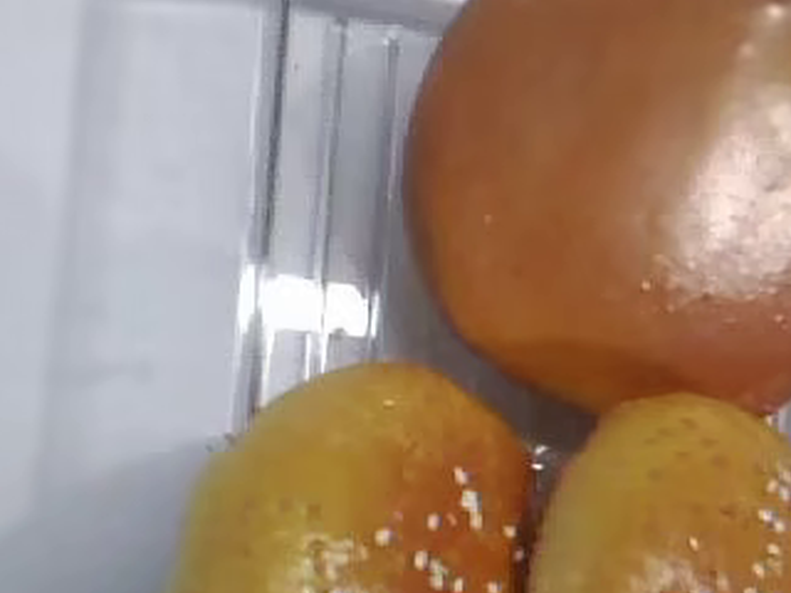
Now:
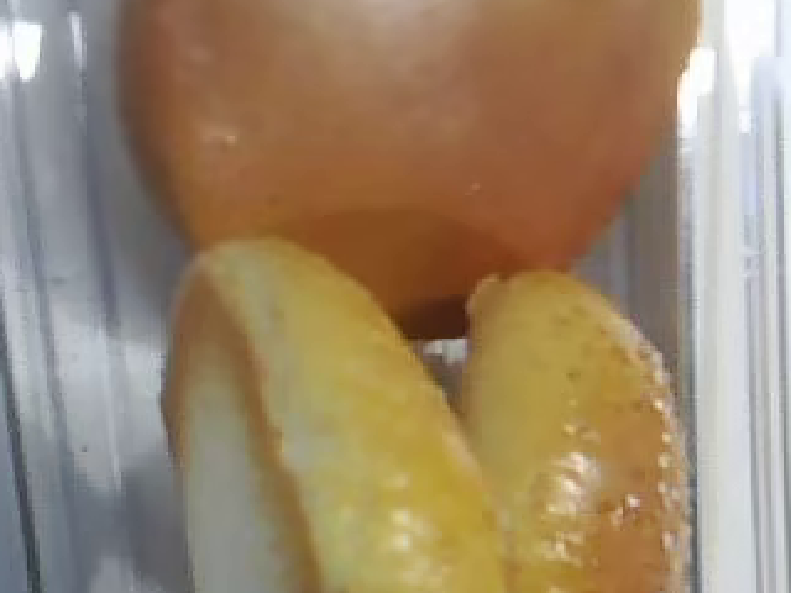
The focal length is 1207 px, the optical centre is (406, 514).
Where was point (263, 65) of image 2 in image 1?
[521, 158]
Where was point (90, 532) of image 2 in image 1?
hidden
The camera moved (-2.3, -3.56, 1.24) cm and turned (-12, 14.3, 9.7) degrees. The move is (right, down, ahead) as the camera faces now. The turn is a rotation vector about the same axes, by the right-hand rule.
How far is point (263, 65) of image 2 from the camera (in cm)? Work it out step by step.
In image 1: (521, 158)
Lens distortion: small
Corrected for the turn = (521, 158) rotated by (12, -14.3, -9.7) degrees = (123, -137)
Parallax in y = -137 - 65 = -202 px
Pixels from centre = -137 - 514 = -651 px
Depth = (focal length · move down - pixels from centre · move ahead) / parallax = (1207 · (-3.56) - (-651) · 1.24) / (-202) = (-4296.92 - (-807.24)) / (-202) = -3489.68 / (-202) = 17.3 cm
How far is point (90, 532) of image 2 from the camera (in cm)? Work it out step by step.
In image 1: hidden, so can't triangulate
Depth by eye ≈ 20.8 cm
